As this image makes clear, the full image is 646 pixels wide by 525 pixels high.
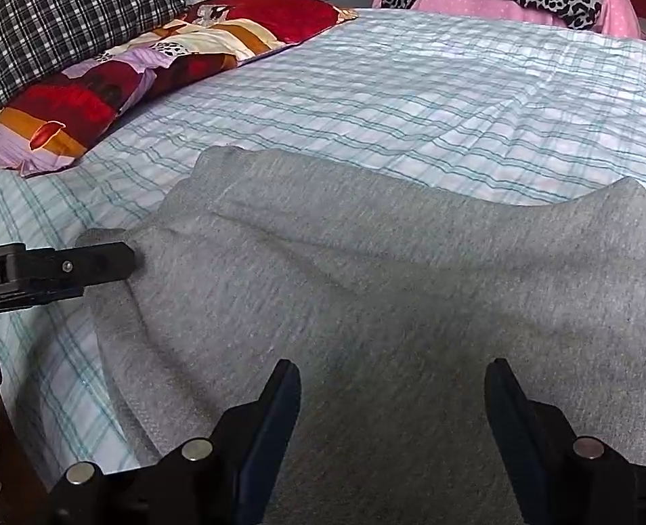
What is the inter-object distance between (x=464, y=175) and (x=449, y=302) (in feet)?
0.506

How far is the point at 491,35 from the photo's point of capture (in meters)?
0.552

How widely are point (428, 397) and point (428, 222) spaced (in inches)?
4.67

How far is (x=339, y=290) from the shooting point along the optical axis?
183 mm

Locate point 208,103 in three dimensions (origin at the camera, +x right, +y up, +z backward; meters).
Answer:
(-0.156, 0.205, -0.505)

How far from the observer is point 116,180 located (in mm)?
370

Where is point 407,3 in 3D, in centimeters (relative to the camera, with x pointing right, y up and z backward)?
(21.4, 74.3, -101.1)

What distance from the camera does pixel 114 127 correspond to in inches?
20.26

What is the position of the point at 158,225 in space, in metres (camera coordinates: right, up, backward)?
(-0.097, 0.021, -0.230)

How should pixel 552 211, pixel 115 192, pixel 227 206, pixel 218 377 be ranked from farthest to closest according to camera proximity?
pixel 115 192 > pixel 227 206 > pixel 552 211 > pixel 218 377

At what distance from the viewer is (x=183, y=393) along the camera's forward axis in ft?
0.527

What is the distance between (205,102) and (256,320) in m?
0.422

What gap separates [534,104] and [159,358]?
0.420 meters

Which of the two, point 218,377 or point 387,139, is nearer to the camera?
point 218,377

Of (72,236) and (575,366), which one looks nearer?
(575,366)

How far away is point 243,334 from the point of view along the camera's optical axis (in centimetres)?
18.6

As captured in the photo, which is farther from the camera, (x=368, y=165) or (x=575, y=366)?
(x=368, y=165)

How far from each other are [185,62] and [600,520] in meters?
0.639

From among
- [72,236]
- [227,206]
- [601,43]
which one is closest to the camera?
[227,206]

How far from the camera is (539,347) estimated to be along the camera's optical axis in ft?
0.487

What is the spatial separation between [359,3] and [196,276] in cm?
140.3

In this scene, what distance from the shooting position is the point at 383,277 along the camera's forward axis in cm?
19.6

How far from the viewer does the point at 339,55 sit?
58.9 centimetres
